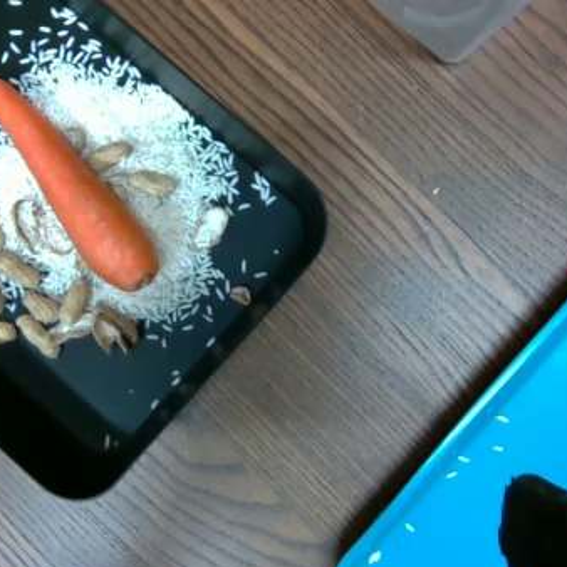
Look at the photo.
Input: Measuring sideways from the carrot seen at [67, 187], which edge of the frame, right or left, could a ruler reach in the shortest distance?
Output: Left
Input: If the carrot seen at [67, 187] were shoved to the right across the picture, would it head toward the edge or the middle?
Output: The middle
